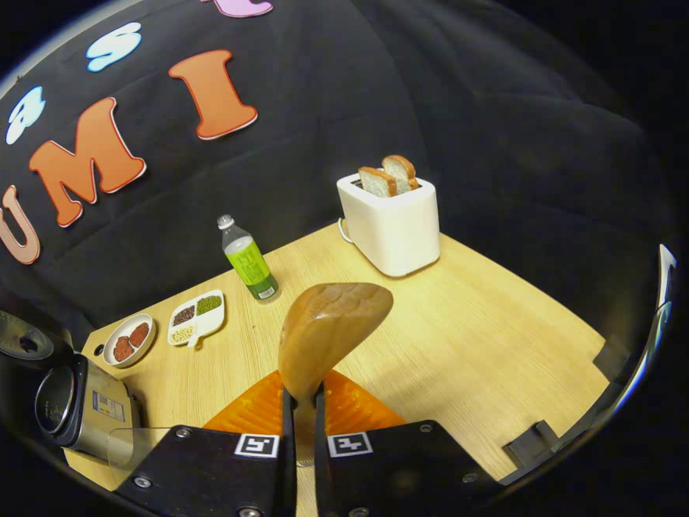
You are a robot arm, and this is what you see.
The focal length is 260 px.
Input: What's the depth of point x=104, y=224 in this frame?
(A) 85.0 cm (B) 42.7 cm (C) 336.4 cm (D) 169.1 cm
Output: B
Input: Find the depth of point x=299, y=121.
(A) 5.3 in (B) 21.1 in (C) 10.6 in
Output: B
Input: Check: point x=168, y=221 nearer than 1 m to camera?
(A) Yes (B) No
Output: A
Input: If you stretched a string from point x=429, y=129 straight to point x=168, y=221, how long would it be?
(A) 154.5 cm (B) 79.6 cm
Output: B
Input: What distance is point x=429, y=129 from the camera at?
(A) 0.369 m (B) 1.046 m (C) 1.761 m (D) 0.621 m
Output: D
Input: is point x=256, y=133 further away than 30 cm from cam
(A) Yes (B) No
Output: A
